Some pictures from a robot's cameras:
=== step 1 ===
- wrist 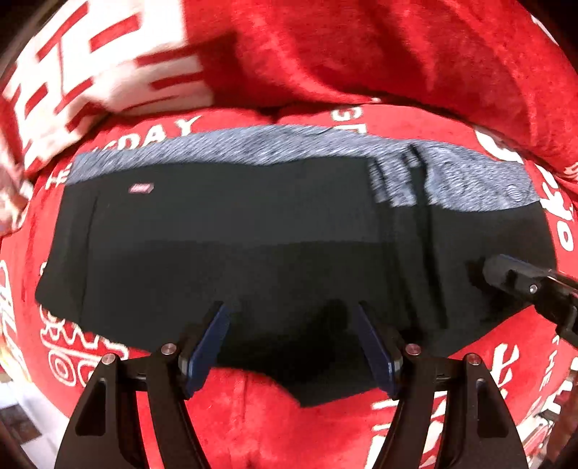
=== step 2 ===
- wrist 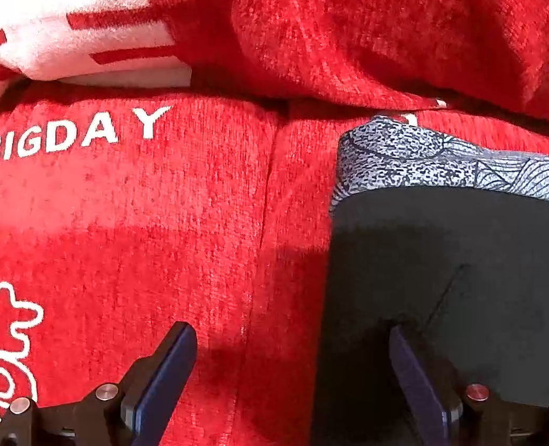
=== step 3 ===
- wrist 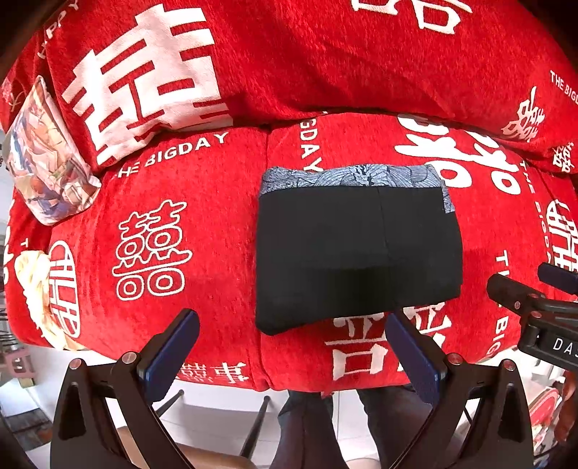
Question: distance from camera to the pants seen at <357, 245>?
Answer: 236 mm.

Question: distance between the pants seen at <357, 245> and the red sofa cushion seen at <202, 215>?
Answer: 241 mm.

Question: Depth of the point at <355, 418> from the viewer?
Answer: 682 mm.

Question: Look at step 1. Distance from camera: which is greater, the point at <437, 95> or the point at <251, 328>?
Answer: The point at <437, 95>.

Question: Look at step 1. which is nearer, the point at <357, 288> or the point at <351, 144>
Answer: The point at <357, 288>.

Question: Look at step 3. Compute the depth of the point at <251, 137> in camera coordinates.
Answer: 384 mm.

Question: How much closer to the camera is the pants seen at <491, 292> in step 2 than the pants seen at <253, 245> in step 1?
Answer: 55 mm.

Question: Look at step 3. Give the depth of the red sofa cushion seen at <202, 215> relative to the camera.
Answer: 338 mm.

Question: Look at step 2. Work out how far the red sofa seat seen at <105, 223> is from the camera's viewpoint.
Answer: 193 mm.

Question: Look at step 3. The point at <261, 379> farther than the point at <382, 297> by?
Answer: 75 mm.

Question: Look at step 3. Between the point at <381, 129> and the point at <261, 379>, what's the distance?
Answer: 482 mm.

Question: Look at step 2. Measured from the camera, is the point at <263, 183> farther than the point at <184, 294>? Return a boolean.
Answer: True

